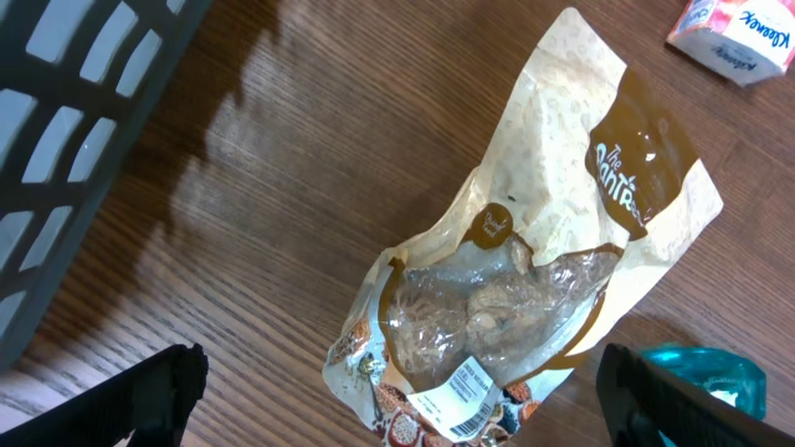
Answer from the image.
[request] Which way should the gripper move sideways to line up with the white barcode sticker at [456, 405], left or right? Format: JSON
[reply] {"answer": "right"}
[request] Tell me if the snack bag at [490, 299] is on the right or left side of the gripper as shown in the photo. Format: JSON
[reply] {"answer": "right"}
[request] In the image, is the white barcode sticker down or up with respect to the snack bag at [490, 299]? Format: JSON
[reply] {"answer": "down"}
[request] Is 3.6cm forward too far, in the sense that the gripper's fingertips would go past the snack bag at [490, 299]? Format: JSON
[reply] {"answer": false}
